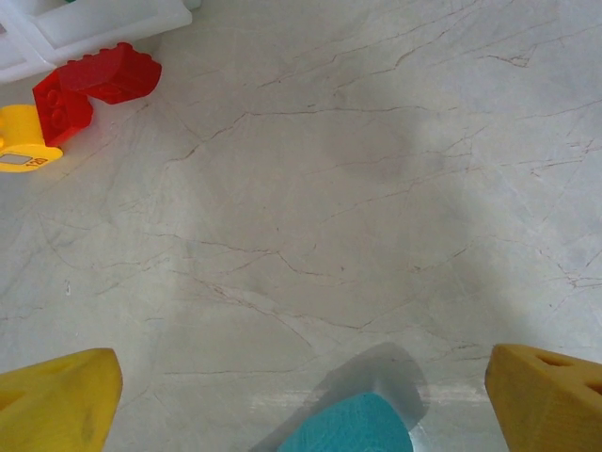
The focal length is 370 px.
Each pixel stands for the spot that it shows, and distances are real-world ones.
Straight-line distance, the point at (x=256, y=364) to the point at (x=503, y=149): 0.177 meters.
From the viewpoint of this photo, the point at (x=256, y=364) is 0.222 meters away.
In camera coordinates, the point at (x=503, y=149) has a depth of 0.168 meters.
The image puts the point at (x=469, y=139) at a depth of 0.174 meters.
